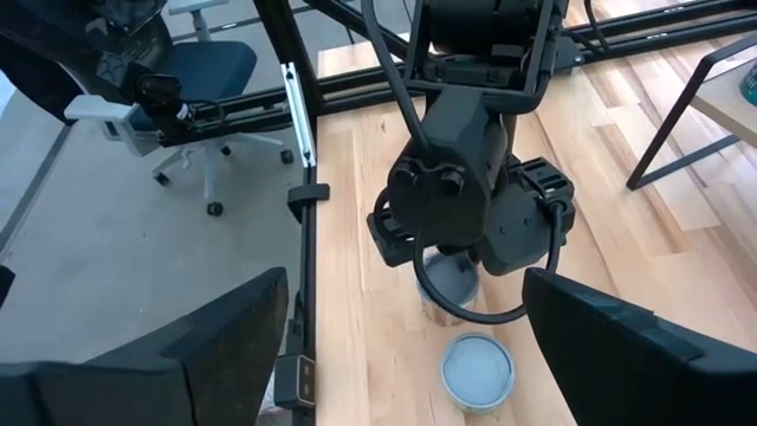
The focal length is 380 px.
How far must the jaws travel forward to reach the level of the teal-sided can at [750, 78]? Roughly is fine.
roughly 26 centimeters
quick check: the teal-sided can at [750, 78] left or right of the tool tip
right
